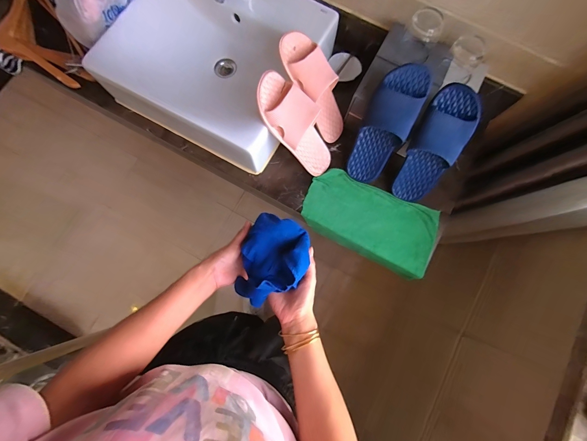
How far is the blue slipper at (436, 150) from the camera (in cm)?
58.2
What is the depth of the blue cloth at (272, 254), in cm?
40.4
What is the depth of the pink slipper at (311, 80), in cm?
60.7
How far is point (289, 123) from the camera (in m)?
0.55
